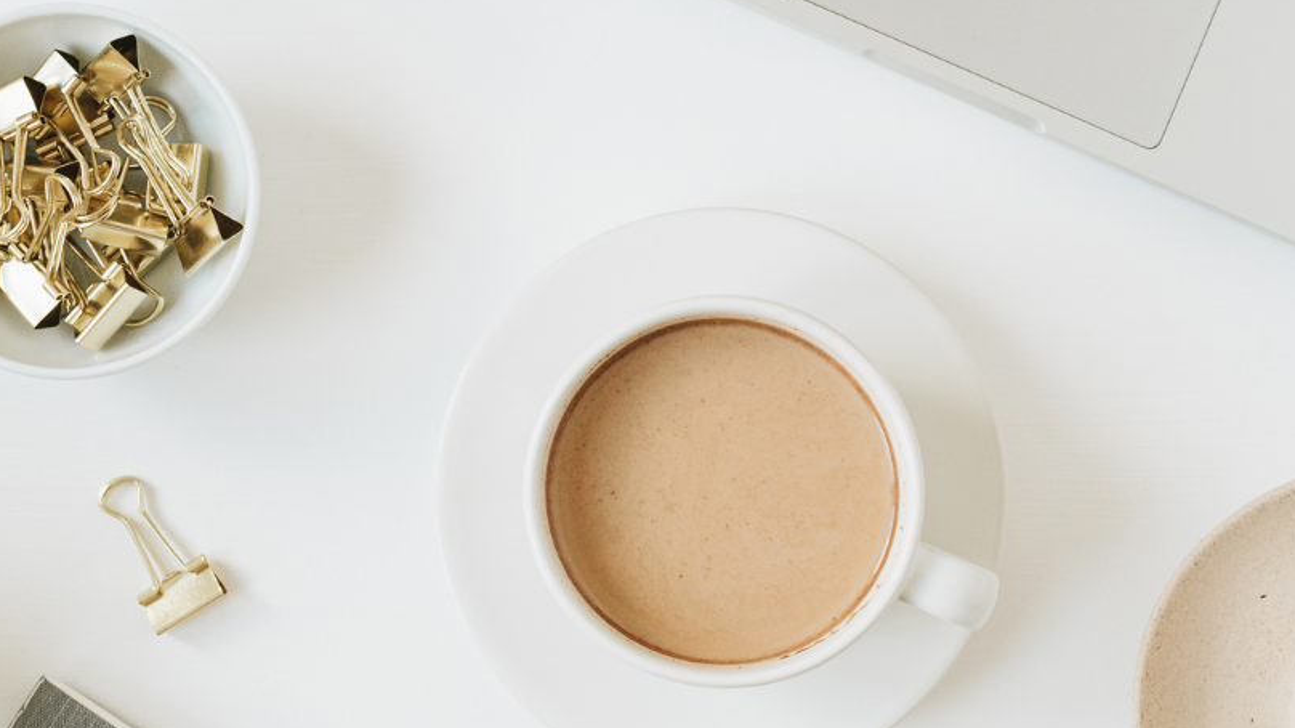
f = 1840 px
Query: Which one is more distant from the lens: the white ceramic mug at column 901, row 557 or pixel column 914, row 141?
[A] pixel column 914, row 141
[B] the white ceramic mug at column 901, row 557
Result: A
Query: Let me check the distance from the white saucer at column 532, row 610 to the white ceramic mug at column 901, row 557.
[A] 10 cm
[B] 5 cm
Result: A
Query: At what distance from the camera does the coffee cup at column 730, row 494 appear?
[A] 73 cm
[B] 118 cm
[C] 45 cm
Result: C
Query: Depth to the pile of gold binder clips at column 79, row 196, please.
[A] 109 cm
[B] 71 cm
[C] 47 cm
[D] 166 cm
Result: C
